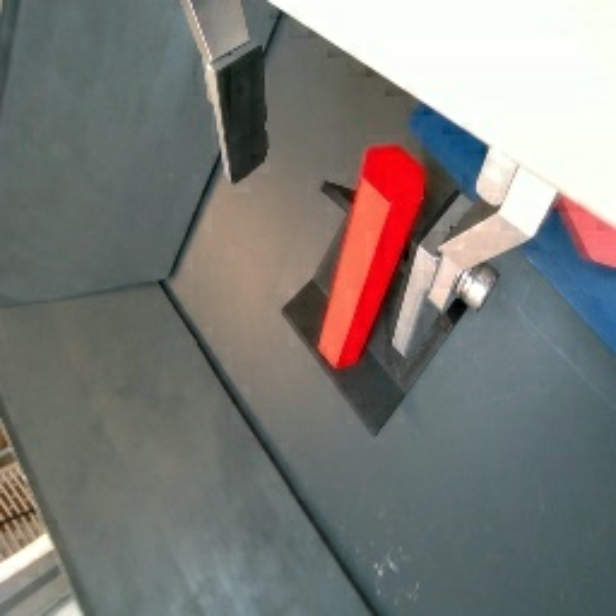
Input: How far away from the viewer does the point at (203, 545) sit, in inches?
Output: ~14.9 inches
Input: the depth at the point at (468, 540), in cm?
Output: ~31.9 centimeters
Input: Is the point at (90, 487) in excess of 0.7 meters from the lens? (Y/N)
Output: N
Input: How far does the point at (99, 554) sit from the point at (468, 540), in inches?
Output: ~13.8 inches
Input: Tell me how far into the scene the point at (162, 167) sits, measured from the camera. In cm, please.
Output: ~41.1 centimeters
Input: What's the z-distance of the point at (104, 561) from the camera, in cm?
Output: ~37.1 centimeters
